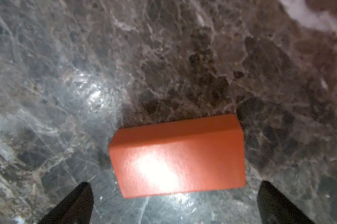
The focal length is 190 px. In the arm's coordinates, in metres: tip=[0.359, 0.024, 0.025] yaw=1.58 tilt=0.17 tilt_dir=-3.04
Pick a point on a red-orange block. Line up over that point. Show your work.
Red-orange block: pixel (177, 154)
Spot straight below the gripper: (172, 191)
Offset right in the picture: about 0.002 m
Offset up in the picture: about 0.024 m
Picture right, in the arm's axes = (cos(yaw), sin(yaw)) = (cos(1.58), sin(1.58)) = (-0.009, 1.000)
Picture up, in the arm's axes = (-sin(yaw), cos(yaw)) = (-1.000, -0.009)
Move = offset right * picture right + offset up * picture up = 0.002 * (-0.009, 1.000) + 0.024 * (-1.000, -0.009) = (-0.024, 0.002) m
Goal = tip + move = (0.359, 0.024) + (-0.024, 0.002) = (0.335, 0.026) m
Length of the move = sqrt((-0.024)^2 + 0.002^2) = 0.024 m
Lined up already (within 0.02 m)? 0.024 >= 0.02, so no
